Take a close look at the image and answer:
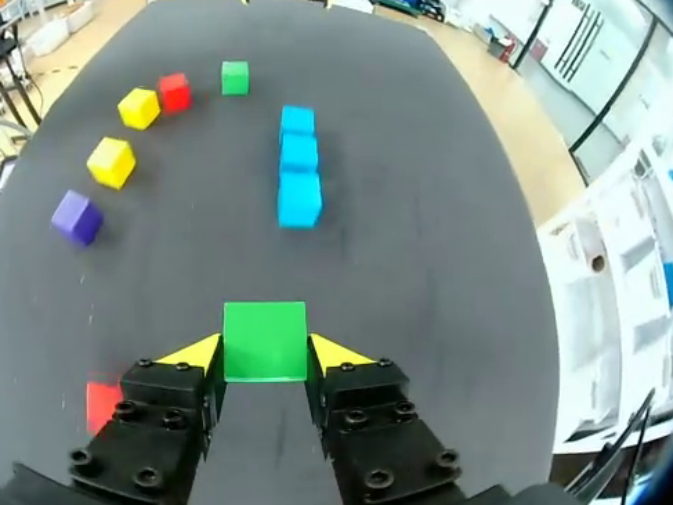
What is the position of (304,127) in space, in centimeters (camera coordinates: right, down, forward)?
(-2.6, -11.5, 25.1)

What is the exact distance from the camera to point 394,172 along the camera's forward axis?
11.71 inches

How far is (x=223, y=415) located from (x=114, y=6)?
12.682 ft

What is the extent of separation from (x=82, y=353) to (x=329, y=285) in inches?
7.97

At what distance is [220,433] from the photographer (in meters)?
0.16

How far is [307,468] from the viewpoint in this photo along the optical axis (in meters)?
0.17

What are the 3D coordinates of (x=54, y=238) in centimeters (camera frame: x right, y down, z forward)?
(-24.3, -0.7, 16.6)

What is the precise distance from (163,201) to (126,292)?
8.6 centimetres

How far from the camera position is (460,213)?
30.1 cm

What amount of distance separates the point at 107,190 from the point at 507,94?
3.44 m

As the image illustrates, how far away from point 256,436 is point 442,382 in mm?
154

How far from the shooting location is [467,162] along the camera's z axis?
34.6cm

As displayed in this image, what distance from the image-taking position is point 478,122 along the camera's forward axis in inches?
15.98

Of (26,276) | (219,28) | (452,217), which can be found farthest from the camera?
(219,28)

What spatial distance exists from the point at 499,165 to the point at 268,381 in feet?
1.37

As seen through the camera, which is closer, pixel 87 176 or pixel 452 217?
pixel 87 176

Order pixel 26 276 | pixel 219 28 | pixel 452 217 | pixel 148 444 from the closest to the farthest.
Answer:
pixel 148 444 < pixel 26 276 < pixel 452 217 < pixel 219 28

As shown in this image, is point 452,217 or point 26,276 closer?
point 26,276

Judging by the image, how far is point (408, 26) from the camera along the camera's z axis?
538 mm

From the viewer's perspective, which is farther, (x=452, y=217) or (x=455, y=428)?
(x=452, y=217)

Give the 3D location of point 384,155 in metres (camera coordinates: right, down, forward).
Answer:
(0.055, -0.103, 0.304)

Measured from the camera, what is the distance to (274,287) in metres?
0.21

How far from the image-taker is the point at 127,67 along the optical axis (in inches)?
10.68
